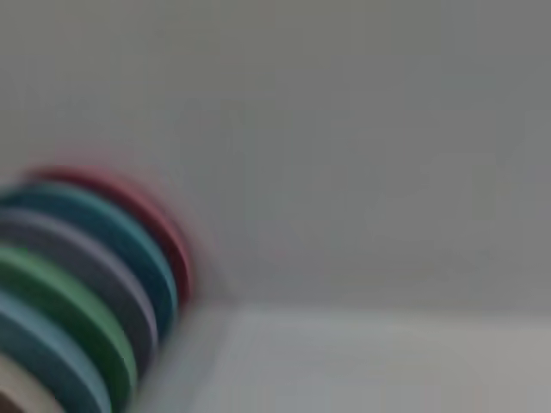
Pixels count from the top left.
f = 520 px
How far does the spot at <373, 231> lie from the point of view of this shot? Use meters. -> roughly 0.405 meters
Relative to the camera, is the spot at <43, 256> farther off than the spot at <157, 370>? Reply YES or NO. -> NO
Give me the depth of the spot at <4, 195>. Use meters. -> roughly 0.446 meters
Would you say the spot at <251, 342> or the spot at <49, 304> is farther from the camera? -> the spot at <251, 342>
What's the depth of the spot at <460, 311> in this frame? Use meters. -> roughly 0.434 meters
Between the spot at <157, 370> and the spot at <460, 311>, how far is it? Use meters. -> roughly 0.268 meters
